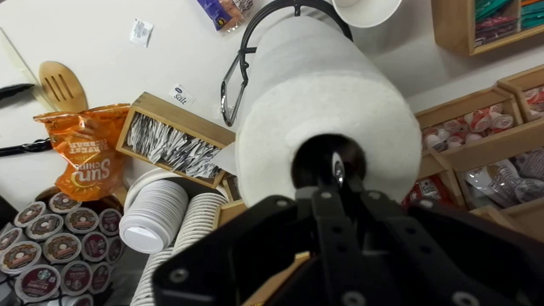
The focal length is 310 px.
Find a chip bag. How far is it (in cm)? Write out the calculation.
Position in the image: (91, 157)
Edge pixels: (81, 111), (92, 200)
Apparent span = sqrt((92 - 81)^2 + (200 - 111)^2) = 90 px
Real span: about 14.7 cm
Depth = focal length * real span / apparent span = 310 * 14.7 / 90 = 50.6 cm
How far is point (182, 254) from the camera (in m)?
0.093
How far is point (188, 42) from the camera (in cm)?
48.5
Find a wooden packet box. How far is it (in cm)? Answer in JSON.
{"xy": [187, 114], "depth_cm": 53.4}
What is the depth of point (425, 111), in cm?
56.1
